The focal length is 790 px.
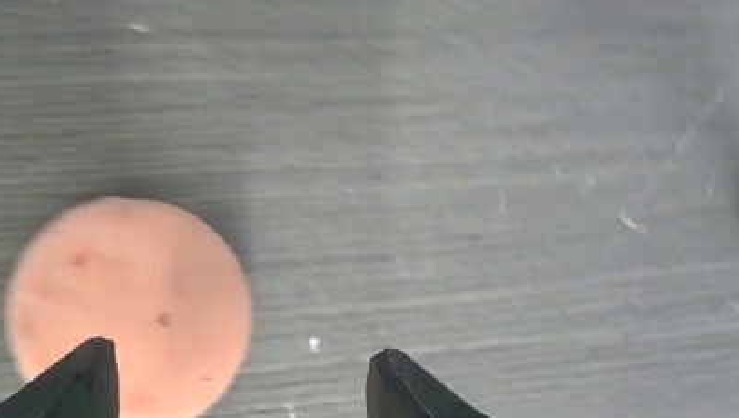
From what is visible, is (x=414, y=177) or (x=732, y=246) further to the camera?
(x=732, y=246)

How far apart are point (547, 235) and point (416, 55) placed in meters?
0.062

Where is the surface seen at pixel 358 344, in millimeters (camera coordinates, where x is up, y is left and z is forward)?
(-37, 3, 212)

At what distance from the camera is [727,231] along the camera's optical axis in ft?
0.800

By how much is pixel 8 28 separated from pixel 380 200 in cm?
10.0

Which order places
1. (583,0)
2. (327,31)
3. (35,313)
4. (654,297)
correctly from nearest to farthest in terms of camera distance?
(35,313) < (327,31) < (583,0) < (654,297)

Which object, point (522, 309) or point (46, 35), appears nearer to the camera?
point (46, 35)

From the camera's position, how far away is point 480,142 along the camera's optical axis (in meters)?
0.216

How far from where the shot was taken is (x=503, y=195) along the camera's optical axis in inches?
8.65

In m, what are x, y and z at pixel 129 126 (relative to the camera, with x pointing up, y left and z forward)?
(0.020, 0.058, 0.186)

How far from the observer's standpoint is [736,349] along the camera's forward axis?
25.1cm

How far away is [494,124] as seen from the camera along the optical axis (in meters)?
0.216

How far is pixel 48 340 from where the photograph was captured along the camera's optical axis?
0.177 metres

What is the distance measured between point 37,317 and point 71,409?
0.264 feet

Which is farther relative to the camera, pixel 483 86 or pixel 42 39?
pixel 483 86

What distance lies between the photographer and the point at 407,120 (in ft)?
0.684

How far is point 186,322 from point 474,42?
102 mm

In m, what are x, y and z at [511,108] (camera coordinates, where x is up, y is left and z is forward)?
(0.026, -0.036, 0.217)

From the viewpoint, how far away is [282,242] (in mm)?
202

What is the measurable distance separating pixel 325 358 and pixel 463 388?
1.65 inches

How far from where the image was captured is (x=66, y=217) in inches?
6.98

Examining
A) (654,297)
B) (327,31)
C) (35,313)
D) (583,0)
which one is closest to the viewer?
(35,313)
